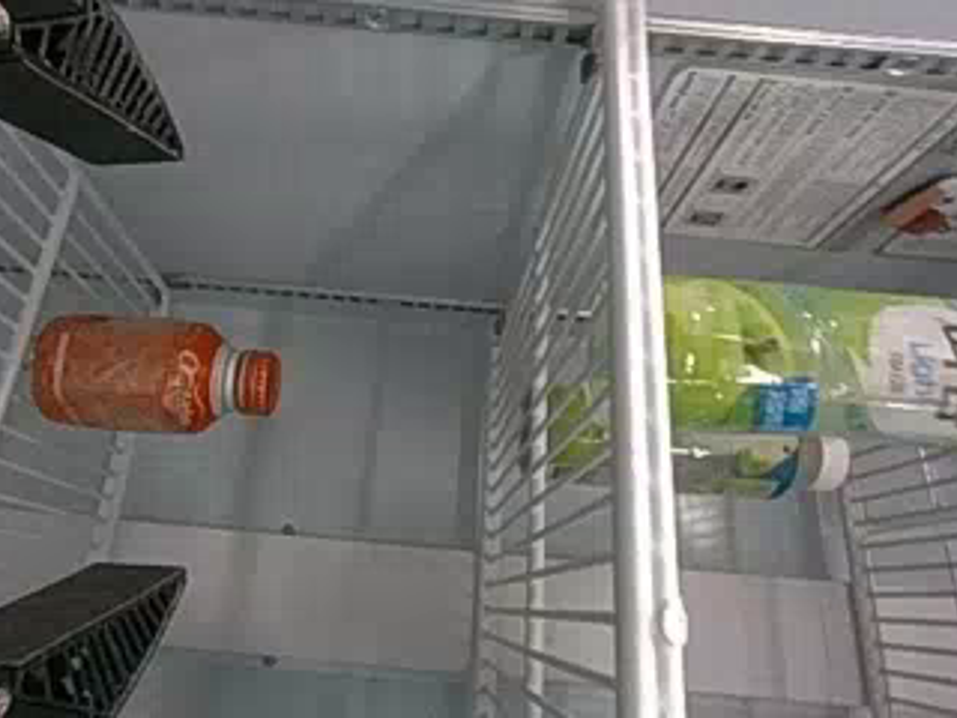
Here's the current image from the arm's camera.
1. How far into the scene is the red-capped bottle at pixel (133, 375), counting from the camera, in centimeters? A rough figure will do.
35 centimeters.
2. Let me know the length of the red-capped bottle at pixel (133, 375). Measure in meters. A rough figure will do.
0.13 meters.
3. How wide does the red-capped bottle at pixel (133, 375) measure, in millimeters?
60 millimeters.
